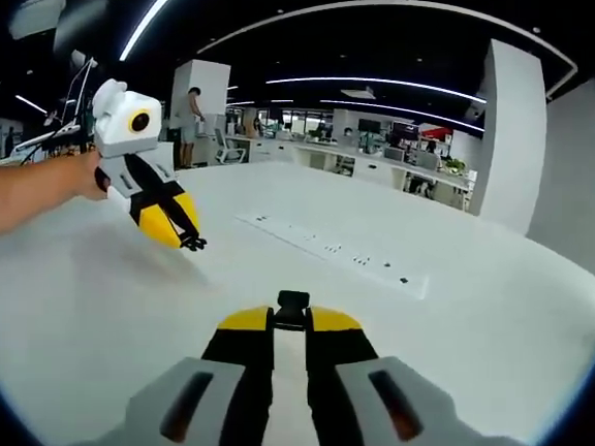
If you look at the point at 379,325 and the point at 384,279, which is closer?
the point at 379,325

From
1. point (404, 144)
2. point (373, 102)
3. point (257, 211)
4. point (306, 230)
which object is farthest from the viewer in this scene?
point (373, 102)

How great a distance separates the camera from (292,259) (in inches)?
9.79

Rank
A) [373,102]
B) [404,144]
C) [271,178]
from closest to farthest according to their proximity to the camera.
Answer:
[271,178] → [404,144] → [373,102]

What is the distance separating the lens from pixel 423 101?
388.4 cm

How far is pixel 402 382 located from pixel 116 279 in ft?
0.793

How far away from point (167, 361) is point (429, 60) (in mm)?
4093

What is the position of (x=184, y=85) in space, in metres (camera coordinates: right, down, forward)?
(-2.333, -2.854, 3.385)

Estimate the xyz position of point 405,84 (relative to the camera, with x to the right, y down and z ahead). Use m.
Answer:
(2.191, -2.737, 3.284)

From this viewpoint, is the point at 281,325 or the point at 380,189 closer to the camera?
the point at 281,325

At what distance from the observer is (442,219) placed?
18.36 inches

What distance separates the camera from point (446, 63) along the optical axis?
6.898 ft

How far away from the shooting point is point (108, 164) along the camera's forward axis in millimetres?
160

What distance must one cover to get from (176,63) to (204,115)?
1.652 metres

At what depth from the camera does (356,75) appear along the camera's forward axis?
11.759ft

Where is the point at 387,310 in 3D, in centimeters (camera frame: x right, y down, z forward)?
(8.5, 8.2, 17.9)

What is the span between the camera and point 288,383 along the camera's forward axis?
11.0 cm

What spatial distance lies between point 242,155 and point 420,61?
3.357 m

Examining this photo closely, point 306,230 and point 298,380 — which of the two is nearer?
point 298,380

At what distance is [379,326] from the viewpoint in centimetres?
16.0

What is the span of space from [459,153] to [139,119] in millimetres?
5816

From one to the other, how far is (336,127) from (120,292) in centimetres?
504.9

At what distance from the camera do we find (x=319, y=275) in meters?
0.225
